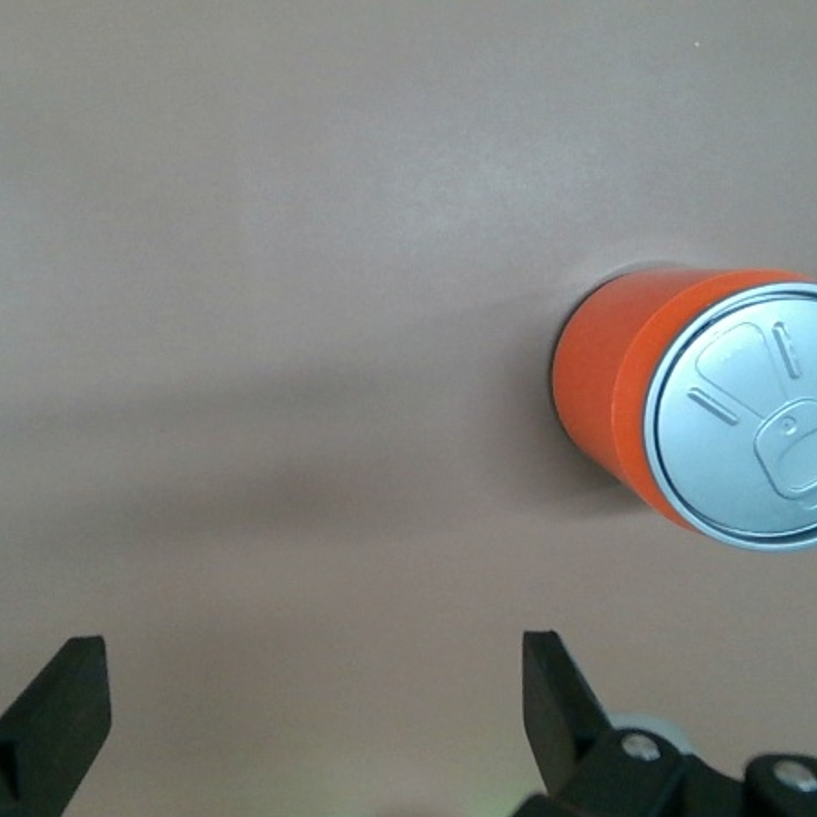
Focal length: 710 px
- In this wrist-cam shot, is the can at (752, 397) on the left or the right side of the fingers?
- Right
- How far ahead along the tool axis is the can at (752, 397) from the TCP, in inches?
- About 10.2 in
